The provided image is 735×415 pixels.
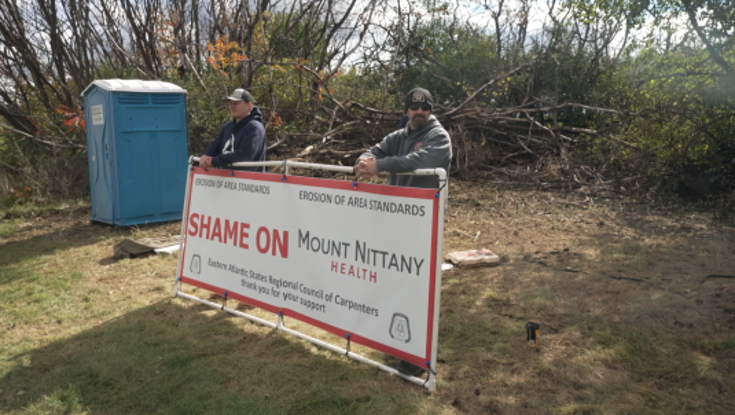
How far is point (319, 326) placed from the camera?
164 inches

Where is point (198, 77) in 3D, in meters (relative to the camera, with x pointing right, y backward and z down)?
(-3.81, -12.71, -2.93)

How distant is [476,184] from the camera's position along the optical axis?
435 inches

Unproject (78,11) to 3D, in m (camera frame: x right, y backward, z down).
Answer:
(-7.46, -14.50, -5.06)

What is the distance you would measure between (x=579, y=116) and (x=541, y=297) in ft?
27.1

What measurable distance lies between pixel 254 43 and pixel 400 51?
3.93 metres

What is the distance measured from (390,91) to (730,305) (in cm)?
1004

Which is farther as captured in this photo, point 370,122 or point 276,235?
point 370,122

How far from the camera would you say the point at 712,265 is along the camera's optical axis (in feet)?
20.2

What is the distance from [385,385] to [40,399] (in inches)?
88.0

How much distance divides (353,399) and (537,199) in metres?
6.93

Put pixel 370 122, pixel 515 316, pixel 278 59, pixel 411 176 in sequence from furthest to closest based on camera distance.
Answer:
pixel 278 59 → pixel 370 122 → pixel 515 316 → pixel 411 176

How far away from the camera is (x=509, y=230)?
8113mm

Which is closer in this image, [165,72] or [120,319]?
[120,319]

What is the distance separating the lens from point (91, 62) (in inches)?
621

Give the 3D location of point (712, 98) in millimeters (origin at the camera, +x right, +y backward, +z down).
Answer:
(5132, -8361, -1627)

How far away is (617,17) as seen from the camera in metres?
8.73

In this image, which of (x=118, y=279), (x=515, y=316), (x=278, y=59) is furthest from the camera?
(x=278, y=59)

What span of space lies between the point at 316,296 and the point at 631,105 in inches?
351

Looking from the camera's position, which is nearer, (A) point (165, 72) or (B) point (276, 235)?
(B) point (276, 235)

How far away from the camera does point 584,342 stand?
433 cm

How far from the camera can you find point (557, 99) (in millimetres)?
12703

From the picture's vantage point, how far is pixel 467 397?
3588 mm
